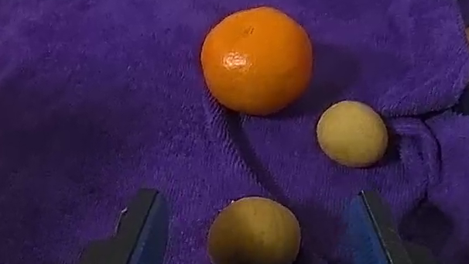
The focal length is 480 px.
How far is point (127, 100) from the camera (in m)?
0.199
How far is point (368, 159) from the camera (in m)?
0.161
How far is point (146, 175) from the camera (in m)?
0.172
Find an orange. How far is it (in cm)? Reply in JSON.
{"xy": [256, 61], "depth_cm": 17.1}
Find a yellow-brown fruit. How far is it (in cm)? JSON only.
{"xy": [252, 238], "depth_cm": 13.0}
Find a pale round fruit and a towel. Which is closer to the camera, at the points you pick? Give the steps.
Pale round fruit: at (350, 132), depth ≈ 16.2 cm
Towel: at (94, 95), depth ≈ 20.2 cm
Comparison: 16.2 < 20.2
Answer: pale round fruit
